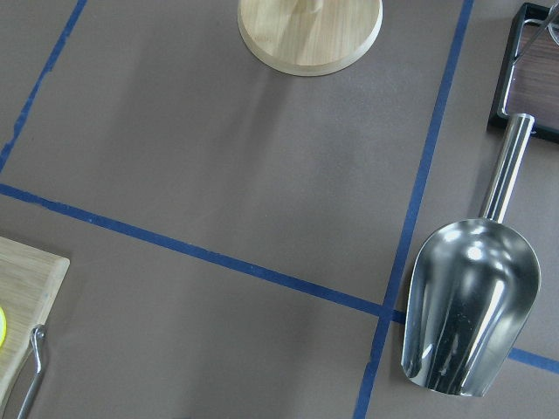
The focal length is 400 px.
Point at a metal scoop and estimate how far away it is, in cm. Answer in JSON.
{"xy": [474, 287], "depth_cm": 32.8}
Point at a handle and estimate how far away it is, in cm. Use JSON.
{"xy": [521, 122], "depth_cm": 32.5}
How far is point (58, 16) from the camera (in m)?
0.44
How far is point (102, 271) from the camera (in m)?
0.37
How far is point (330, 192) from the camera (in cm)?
38.2
